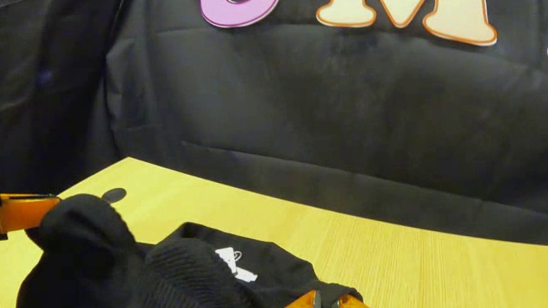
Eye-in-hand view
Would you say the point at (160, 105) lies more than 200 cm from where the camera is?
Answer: Nope.
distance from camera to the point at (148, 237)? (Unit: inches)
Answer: Roughly 13.3 in.
